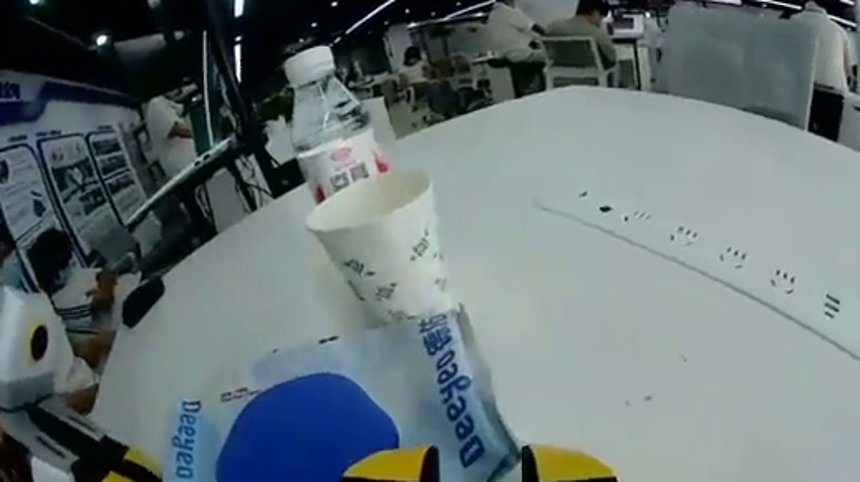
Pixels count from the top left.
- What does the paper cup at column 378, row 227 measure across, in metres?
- Close to 0.059 m.
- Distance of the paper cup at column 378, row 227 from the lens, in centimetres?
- It's about 16.6 cm away.
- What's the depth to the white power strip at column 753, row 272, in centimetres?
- Approximately 19.0 cm.
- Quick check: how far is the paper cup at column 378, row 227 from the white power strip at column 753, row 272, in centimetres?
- I get 24.6 cm.
